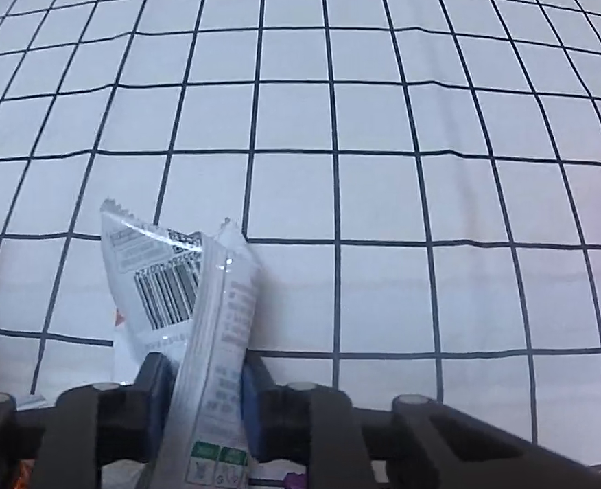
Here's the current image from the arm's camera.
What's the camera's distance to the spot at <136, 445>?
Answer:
3.5 in
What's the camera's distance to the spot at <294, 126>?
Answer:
8.6 in
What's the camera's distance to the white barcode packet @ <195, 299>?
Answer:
4.9 in
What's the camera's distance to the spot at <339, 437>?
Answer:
3.1 in
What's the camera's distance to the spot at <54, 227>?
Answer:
7.6 in
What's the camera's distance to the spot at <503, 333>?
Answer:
6.7 in
